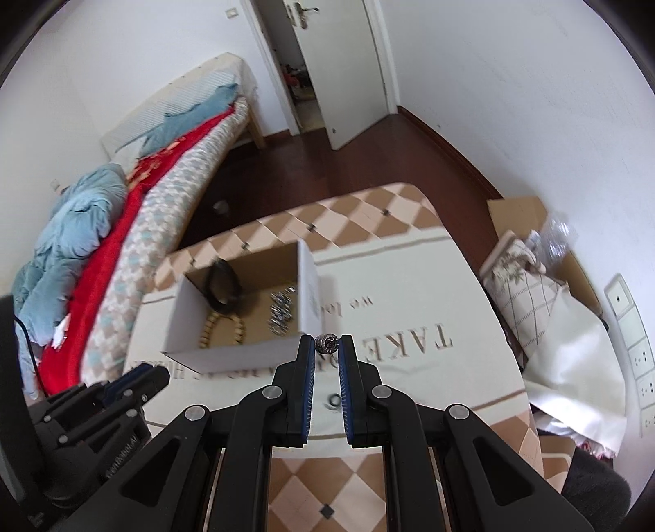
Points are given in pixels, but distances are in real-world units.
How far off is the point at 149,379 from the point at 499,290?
0.680 metres

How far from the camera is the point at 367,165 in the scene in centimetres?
132.4

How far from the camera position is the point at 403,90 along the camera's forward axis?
59.15 inches

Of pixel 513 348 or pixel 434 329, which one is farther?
pixel 513 348

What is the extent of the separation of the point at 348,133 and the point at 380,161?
1.387ft

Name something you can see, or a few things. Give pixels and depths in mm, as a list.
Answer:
- silver-dark patterned bead (326, 343): 121 mm

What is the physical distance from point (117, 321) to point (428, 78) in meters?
1.761

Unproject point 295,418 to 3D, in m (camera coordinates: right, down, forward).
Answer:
(-0.009, 0.042, 0.066)

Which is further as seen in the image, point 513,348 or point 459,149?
point 459,149

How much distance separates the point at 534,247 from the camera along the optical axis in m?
0.556

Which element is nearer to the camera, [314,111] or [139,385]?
[139,385]

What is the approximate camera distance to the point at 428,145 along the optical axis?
1.352 meters

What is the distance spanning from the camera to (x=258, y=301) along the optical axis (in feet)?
1.117

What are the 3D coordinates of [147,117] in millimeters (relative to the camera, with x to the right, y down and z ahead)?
(-1534, -1377, 1424)

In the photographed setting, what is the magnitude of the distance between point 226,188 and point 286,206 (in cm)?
66.3

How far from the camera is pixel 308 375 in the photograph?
3.40 inches

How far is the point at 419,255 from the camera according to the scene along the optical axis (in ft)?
1.049

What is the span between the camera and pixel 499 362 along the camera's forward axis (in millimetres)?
211
